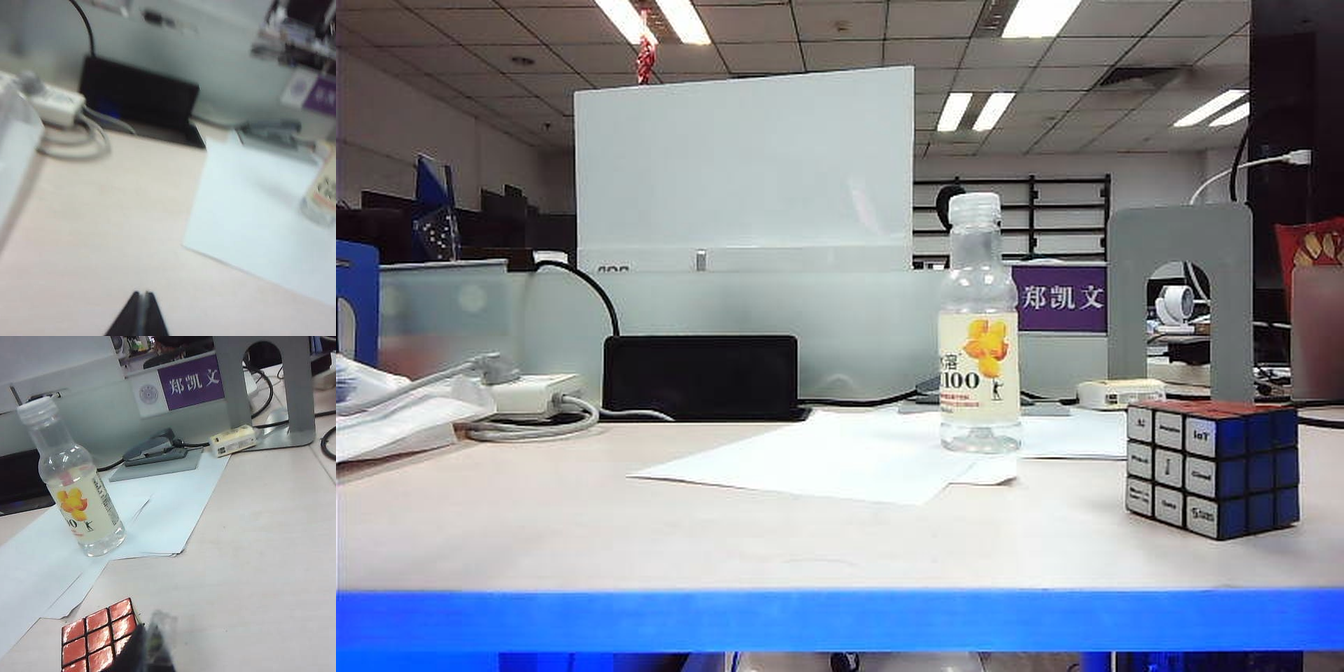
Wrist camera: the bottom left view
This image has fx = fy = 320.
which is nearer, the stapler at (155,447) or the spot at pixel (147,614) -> The spot at pixel (147,614).
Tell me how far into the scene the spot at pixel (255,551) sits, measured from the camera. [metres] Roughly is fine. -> 0.34 m.
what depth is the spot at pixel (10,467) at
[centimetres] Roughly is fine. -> 71 cm.
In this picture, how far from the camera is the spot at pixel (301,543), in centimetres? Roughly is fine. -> 33 cm.
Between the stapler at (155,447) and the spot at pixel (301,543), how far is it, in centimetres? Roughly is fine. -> 37 cm.
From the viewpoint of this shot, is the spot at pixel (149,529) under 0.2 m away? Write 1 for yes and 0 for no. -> 0
